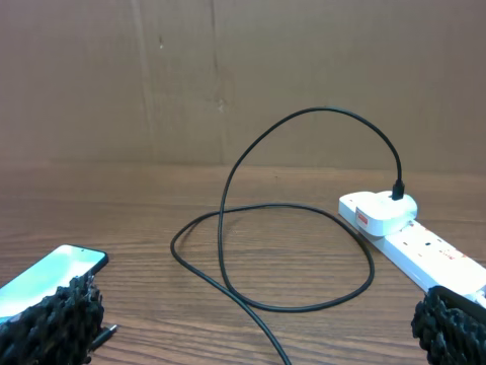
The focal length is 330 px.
To slide the phone away from the white elongated power strip, which way do I push it, left or right, from the camera's view?
=> Left
After a horizontal flip of the image, would the white elongated power strip sit on the left side of the phone?
=> Yes
